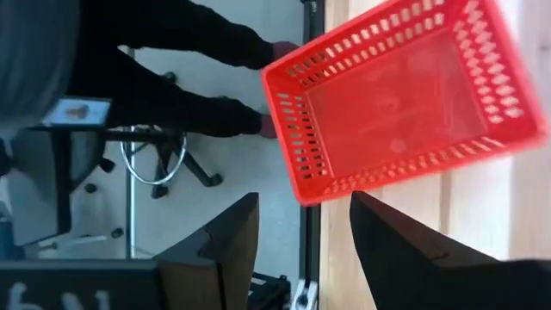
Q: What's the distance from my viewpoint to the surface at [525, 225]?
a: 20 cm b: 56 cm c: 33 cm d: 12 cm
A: a
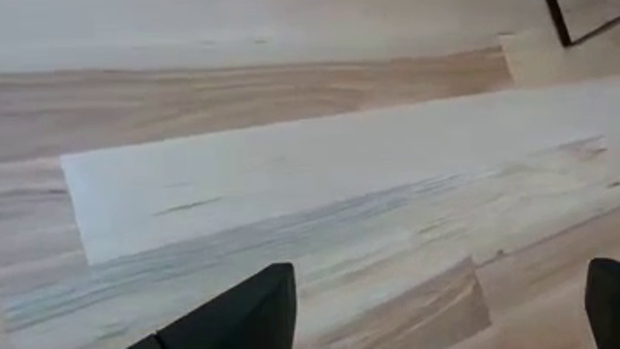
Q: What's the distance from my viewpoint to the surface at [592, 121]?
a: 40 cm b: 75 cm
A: a
